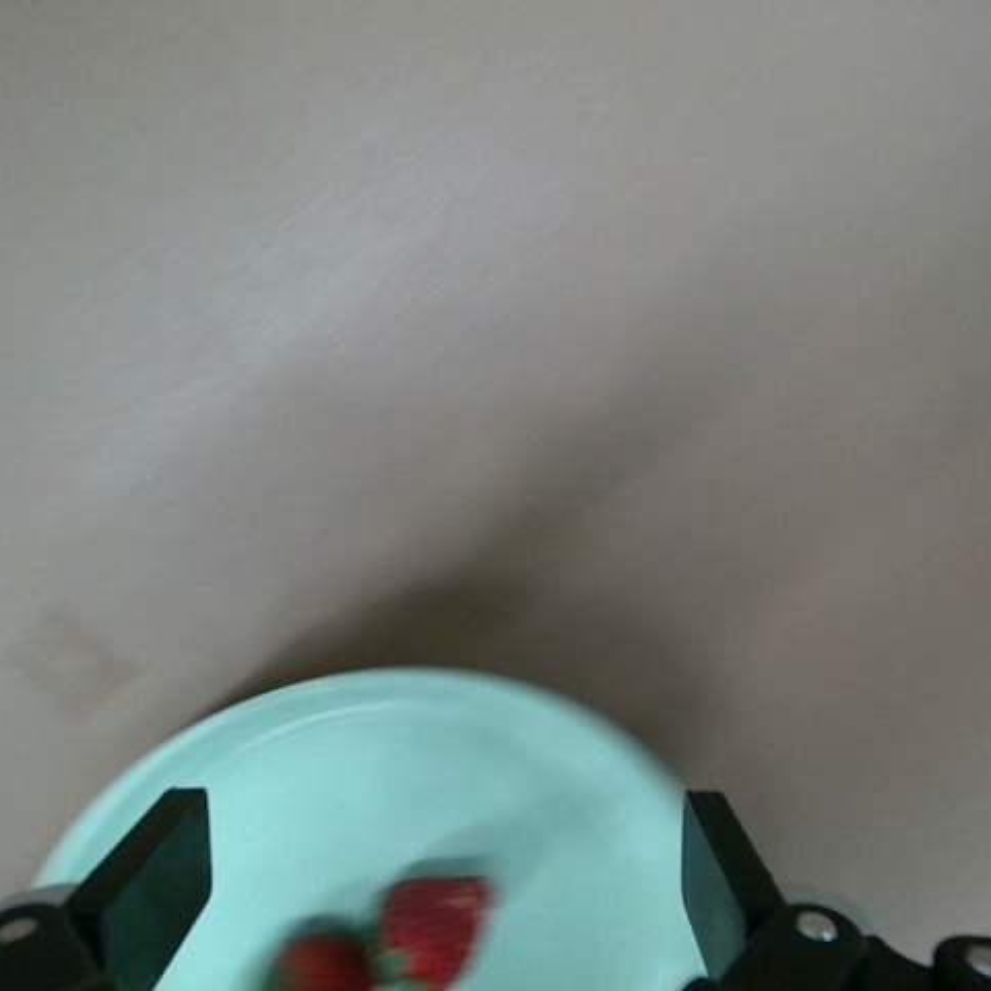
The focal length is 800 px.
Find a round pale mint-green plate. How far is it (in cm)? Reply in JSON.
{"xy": [349, 779], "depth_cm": 22.9}
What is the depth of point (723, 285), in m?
0.233
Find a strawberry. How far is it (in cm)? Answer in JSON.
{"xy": [432, 919], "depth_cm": 21.7}
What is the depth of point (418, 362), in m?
0.223
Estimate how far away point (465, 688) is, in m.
0.220
